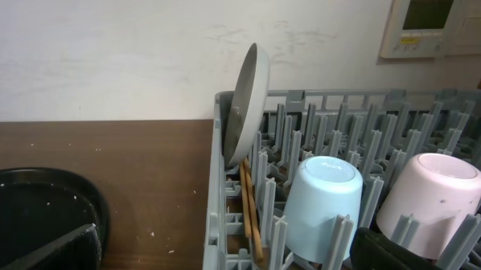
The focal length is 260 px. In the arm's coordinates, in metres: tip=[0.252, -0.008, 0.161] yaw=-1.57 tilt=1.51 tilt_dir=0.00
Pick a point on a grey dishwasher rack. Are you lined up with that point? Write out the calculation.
Grey dishwasher rack: pixel (217, 217)
Going straight down, the gripper lands: below the picture
Gap right in the picture ≈ -0.005 m
Gap up in the picture ≈ 0.086 m
Picture right, in the arm's axes = (cos(yaw), sin(yaw)) = (cos(-1.57), sin(-1.57)) = (0.001, -1.000)
Picture up, in the arm's axes = (-sin(yaw), cos(yaw)) = (1.000, 0.001)
Move = gap right · picture right + gap up · picture up = -0.005 · (0.001, -1.000) + 0.086 · (1.000, 0.001) = (0.086, 0.005) m
Goal = tip + move = (0.252, -0.008) + (0.086, 0.005) = (0.338, -0.003) m
Distance to move = √(0.086² + 0.005²) = 0.086 m
Lined up (within 0.02 m)? 0.086 ≥ 0.02, so no
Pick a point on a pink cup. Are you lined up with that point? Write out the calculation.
Pink cup: pixel (429, 202)
Going straight down, the gripper lands: below the picture
Gap right in the picture ≈ 0.184 m
Gap up in the picture ≈ 0.115 m
Picture right, in the arm's axes = (cos(yaw), sin(yaw)) = (cos(-1.57), sin(-1.57)) = (0.001, -1.000)
Picture up, in the arm's axes = (-sin(yaw), cos(yaw)) = (1.000, 0.001)
Move = gap right · picture right + gap up · picture up = 0.184 · (0.001, -1.000) + 0.115 · (1.000, 0.001) = (0.115, -0.184) m
Goal = tip + move = (0.252, -0.008) + (0.115, -0.184) = (0.367, -0.192) m
Distance to move = √(0.115² + (-0.184)²) = 0.217 m
Lined up (within 0.02 m)? 0.217 ≥ 0.02, so no
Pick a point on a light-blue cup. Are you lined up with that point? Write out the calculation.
Light-blue cup: pixel (324, 205)
Going straight down, the gripper lands: below the picture
Gap right in the picture ≈ 0.086 m
Gap up in the picture ≈ 0.107 m
Picture right, in the arm's axes = (cos(yaw), sin(yaw)) = (cos(-1.57), sin(-1.57)) = (0.001, -1.000)
Picture up, in the arm's axes = (-sin(yaw), cos(yaw)) = (1.000, 0.001)
Move = gap right · picture right + gap up · picture up = 0.086 · (0.001, -1.000) + 0.107 · (1.000, 0.001) = (0.107, -0.086) m
Goal = tip + move = (0.252, -0.008) + (0.107, -0.086) = (0.359, -0.094) m
Distance to move = √(0.107² + (-0.086)²) = 0.137 m
Lined up (within 0.02 m)? 0.137 ≥ 0.02, so no
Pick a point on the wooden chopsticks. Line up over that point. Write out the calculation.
Wooden chopsticks: pixel (250, 213)
Going straight down, the gripper lands: below the picture
Gap right in the picture ≈ 0.030 m
Gap up in the picture ≈ 0.169 m
Picture right, in the arm's axes = (cos(yaw), sin(yaw)) = (cos(-1.57), sin(-1.57)) = (0.001, -1.000)
Picture up, in the arm's axes = (-sin(yaw), cos(yaw)) = (1.000, 0.001)
Move = gap right · picture right + gap up · picture up = 0.030 · (0.001, -1.000) + 0.169 · (1.000, 0.001) = (0.169, -0.030) m
Goal = tip + move = (0.252, -0.008) + (0.169, -0.030) = (0.421, -0.038) m
Distance to move = √(0.169² + (-0.030)²) = 0.172 m
Lined up already (within 0.02 m)? 0.172 ≥ 0.02, so no
